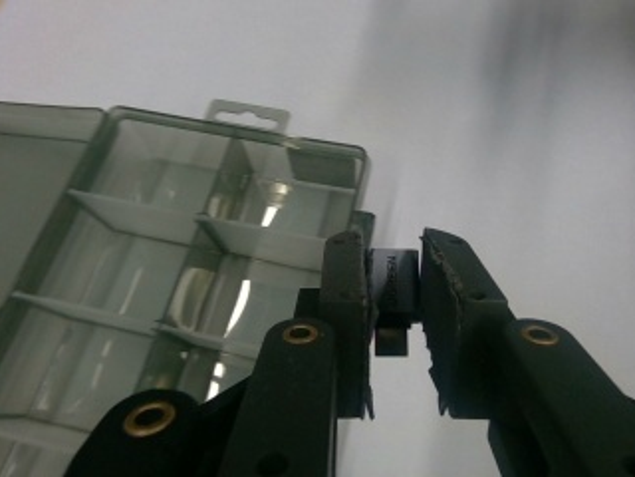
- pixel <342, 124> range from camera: 10 inches.
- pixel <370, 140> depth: 10 inches.
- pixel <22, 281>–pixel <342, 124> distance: 7 inches.
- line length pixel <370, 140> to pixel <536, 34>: 6 inches.
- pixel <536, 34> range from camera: 11 inches.
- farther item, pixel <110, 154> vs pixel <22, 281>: Pixel <110, 154>.
